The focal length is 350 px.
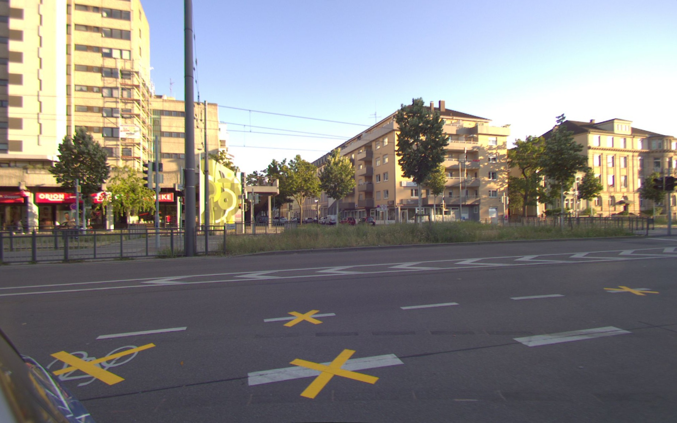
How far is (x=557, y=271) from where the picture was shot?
8.05 metres

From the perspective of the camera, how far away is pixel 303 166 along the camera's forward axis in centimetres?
4746

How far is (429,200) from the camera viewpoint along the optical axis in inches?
2072

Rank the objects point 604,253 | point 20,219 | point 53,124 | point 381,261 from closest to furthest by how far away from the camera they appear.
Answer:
point 381,261 → point 604,253 → point 20,219 → point 53,124

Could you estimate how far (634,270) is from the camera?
813cm

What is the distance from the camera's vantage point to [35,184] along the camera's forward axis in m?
36.3

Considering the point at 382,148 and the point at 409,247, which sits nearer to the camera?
the point at 409,247

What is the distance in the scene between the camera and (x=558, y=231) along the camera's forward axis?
16.8 metres

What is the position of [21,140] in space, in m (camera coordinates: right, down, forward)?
(-39.53, -8.56, 44.57)

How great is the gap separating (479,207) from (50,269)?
182 ft

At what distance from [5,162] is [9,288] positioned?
159 ft

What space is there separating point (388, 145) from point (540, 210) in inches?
1182

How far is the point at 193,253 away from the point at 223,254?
0.92m

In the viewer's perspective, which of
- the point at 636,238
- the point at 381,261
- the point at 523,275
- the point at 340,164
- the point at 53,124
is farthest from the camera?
the point at 53,124

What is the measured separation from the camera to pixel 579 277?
737cm

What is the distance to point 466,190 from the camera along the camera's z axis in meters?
58.5

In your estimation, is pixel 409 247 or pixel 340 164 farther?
pixel 340 164

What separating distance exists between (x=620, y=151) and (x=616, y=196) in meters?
8.64

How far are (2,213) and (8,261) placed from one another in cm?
4564

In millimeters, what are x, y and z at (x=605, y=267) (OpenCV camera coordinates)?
(6658, 1366, 8608)

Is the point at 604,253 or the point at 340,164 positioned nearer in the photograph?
the point at 604,253

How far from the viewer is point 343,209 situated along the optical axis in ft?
242

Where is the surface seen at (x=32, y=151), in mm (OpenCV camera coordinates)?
(-38434, -7288, 44916)
